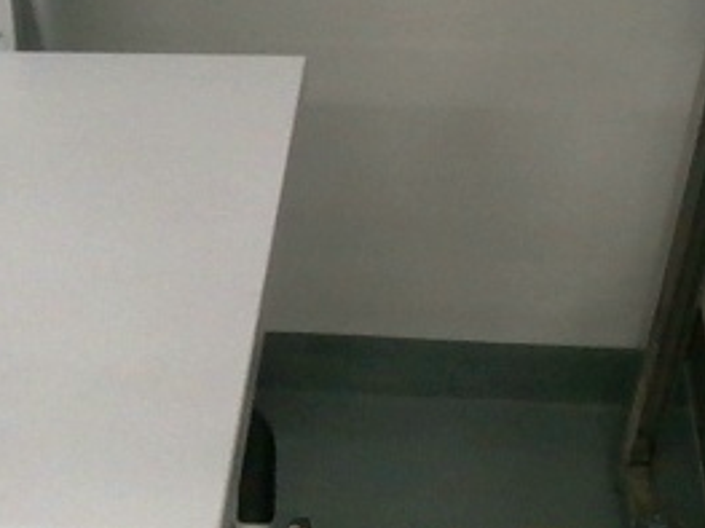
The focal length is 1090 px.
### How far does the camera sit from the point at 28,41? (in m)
The depth is 0.926 m.

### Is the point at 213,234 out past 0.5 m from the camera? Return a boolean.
True

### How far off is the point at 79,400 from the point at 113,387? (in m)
Somewhere around 0.020 m.

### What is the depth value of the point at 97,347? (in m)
0.630 m or so.

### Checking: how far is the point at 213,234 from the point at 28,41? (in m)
Just about 0.326 m.

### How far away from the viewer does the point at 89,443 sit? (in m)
I'd estimate 0.571 m.

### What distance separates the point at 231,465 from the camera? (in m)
The point at 231,465 sits about 0.558 m away.

